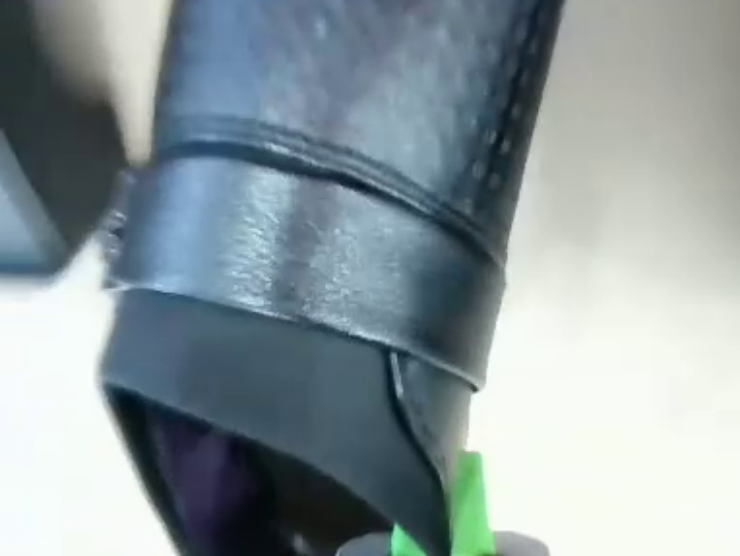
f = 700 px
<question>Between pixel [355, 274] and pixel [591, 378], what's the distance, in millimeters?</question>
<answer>Roughly 223 millimeters.</answer>
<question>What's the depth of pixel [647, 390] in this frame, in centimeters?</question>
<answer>I'd estimate 28.9 centimeters.</answer>
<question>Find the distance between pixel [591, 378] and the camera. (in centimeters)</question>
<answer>About 29.3 centimeters.</answer>
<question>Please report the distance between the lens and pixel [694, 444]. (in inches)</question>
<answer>About 11.8 inches.</answer>
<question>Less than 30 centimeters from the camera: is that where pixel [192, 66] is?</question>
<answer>yes</answer>
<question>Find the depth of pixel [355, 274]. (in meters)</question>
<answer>It's about 0.098 meters away.</answer>
